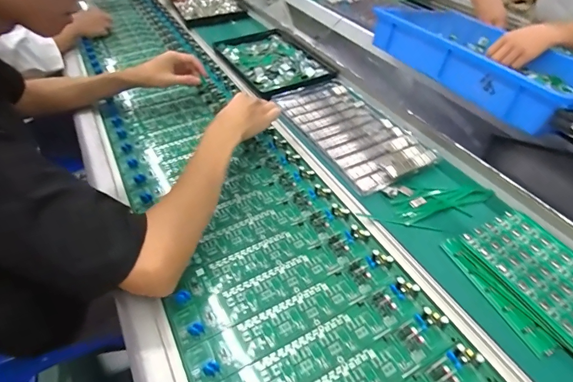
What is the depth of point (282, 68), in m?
0.855
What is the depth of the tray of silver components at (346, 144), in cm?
68.5
